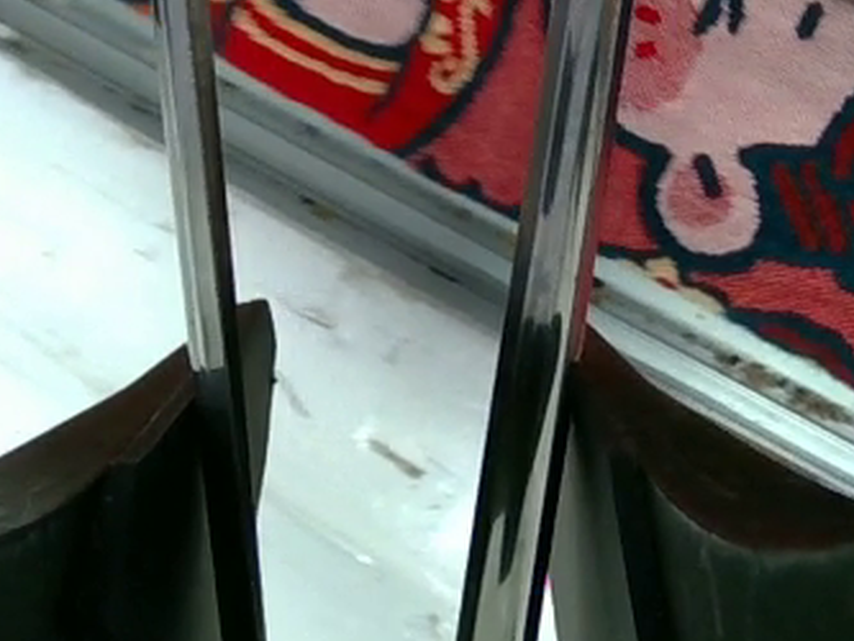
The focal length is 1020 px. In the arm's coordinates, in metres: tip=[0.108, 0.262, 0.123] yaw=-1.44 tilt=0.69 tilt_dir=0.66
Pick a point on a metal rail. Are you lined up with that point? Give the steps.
Metal rail: at (380, 185)
Where the gripper would land, going straight down: (574, 165)
Error right in the image: about -0.049 m
Error up in the image: about -0.010 m
Image right, in the arm's axes = (cos(yaw), sin(yaw)) = (cos(-1.44), sin(-1.44)) = (0.130, -0.991)
Image up, in the arm's axes = (-sin(yaw), cos(yaw)) = (0.991, 0.130)
Move = error right * image right + error up * image up = -0.049 * (0.130, -0.991) + (-0.010) * (0.991, 0.130) = (-0.016, 0.047) m
New position = tip + move = (0.108, 0.262) + (-0.016, 0.047) = (0.092, 0.309) m
Distance to move = sqrt((-0.016)^2 + 0.047^2) = 0.050 m
Lined up (within 0.02 m)? 0.050 >= 0.02, so no
